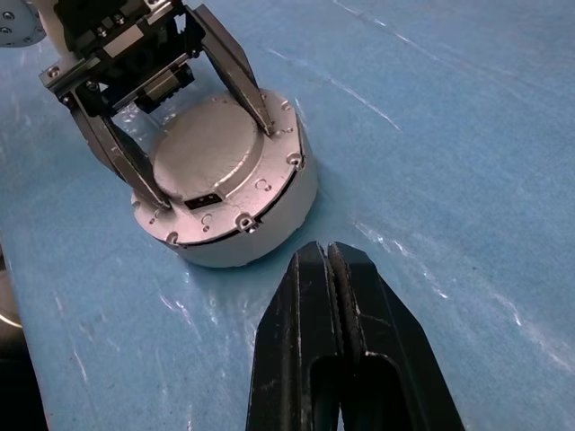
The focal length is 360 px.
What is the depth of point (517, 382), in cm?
13.0
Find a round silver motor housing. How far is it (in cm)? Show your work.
Location: (240, 184)
Edges: (145, 228), (305, 138)
Apparent size = sqrt((305 - 145)^2 + (228 - 138)^2) = 184 px
Physical size ≈ 8.4 cm
Depth = focal length * physical size / apparent size = 360 * 8.4 / 184 = 16.4 cm
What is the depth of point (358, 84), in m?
0.221
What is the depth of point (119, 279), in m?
0.197
